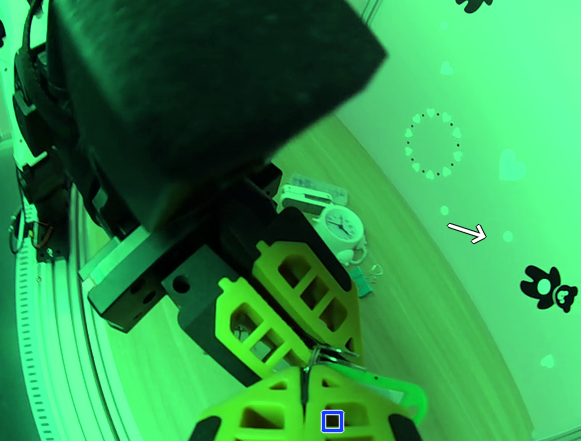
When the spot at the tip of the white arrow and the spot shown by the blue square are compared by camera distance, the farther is the spot at the tip of the white arrow.
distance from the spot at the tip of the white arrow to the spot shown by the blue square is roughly 0.65 meters
